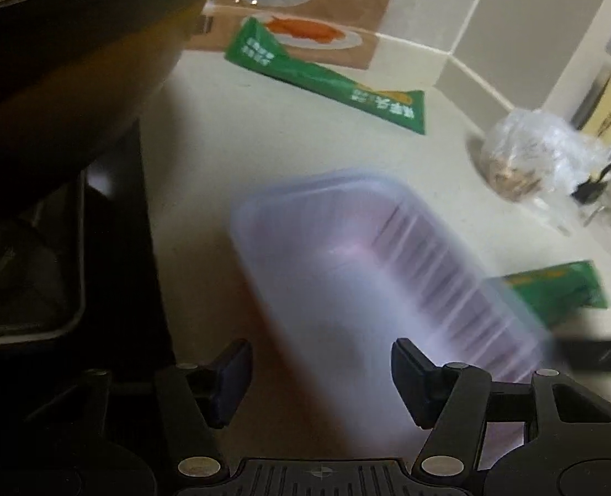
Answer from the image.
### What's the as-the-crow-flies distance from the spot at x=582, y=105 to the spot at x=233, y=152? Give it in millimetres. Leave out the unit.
488

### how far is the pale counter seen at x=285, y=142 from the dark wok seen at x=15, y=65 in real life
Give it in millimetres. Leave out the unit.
296

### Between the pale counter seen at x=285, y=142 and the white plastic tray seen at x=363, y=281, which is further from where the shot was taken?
pale counter

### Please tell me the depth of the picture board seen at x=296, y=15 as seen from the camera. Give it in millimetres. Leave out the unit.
455

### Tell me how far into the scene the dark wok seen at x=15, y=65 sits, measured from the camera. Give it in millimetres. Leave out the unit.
64

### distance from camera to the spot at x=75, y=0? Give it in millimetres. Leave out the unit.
64

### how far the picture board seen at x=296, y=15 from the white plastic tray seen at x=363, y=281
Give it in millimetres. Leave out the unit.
379

